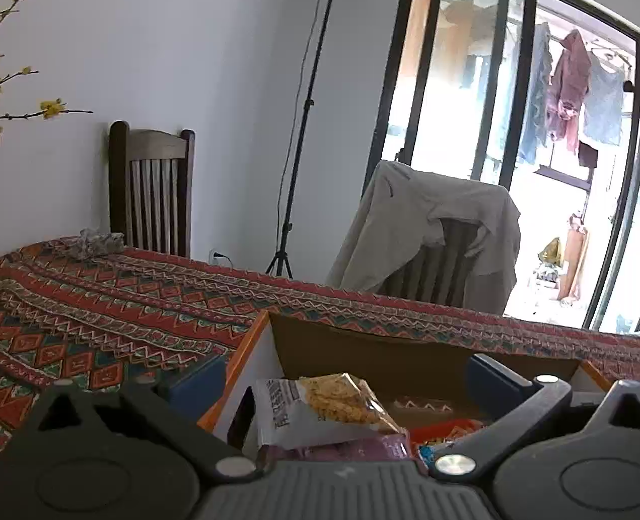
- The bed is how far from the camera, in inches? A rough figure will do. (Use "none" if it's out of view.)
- none
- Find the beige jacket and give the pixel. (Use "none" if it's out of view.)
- column 426, row 232
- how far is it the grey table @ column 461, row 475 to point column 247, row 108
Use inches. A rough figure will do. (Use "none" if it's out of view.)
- none
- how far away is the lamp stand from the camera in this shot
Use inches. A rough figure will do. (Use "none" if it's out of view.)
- It's roughly 63 inches from the lens.
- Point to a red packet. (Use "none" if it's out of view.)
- column 446, row 428
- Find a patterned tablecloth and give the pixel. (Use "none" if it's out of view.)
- column 98, row 322
